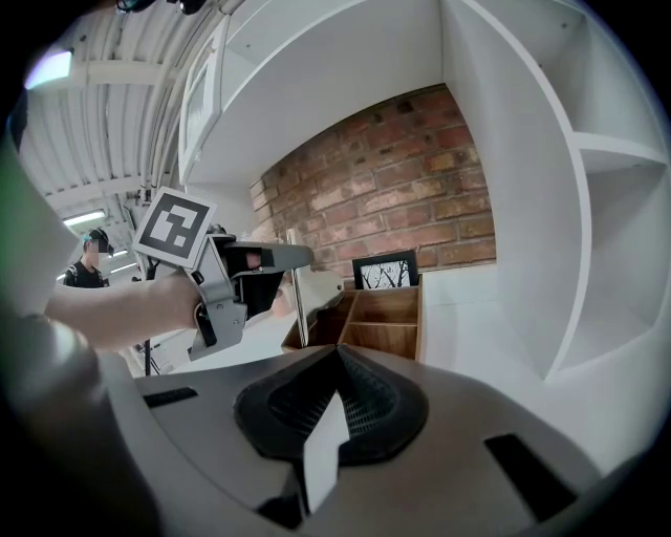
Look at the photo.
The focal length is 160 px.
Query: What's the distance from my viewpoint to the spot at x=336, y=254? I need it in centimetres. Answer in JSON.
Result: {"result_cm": 52.9}
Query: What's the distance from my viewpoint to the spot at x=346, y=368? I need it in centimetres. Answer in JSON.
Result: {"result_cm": 9.1}
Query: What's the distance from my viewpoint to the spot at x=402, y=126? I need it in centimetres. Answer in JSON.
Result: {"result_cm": 31.8}
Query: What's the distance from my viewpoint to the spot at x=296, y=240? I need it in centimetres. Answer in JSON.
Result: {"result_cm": 21.5}
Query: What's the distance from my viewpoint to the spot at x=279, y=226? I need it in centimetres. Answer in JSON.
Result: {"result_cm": 62.1}
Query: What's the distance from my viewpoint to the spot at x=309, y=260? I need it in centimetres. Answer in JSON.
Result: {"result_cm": 20.8}
